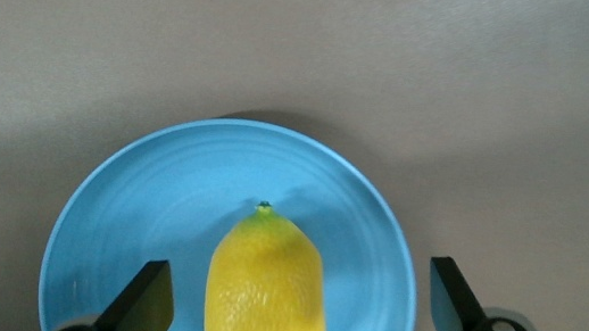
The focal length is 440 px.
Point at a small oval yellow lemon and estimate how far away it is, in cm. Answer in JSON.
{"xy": [264, 296], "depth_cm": 19.9}
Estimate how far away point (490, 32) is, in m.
0.252
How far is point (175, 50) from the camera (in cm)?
24.7
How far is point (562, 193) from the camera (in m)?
0.261
